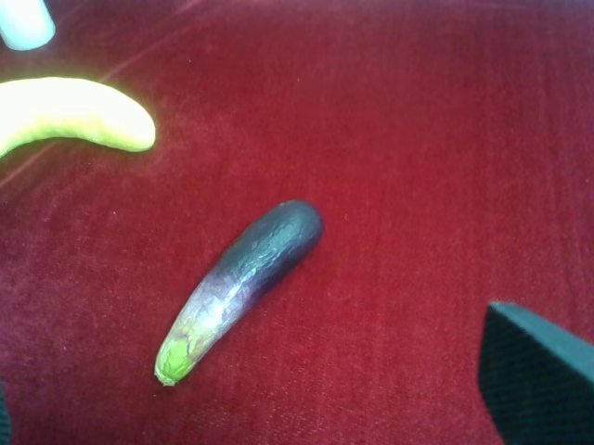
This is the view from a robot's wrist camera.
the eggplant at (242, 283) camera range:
14.3 in.
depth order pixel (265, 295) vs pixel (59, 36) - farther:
Pixel (59, 36).
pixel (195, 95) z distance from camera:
19.8 in.
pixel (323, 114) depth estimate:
19.1 in.
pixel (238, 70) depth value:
20.5 in.
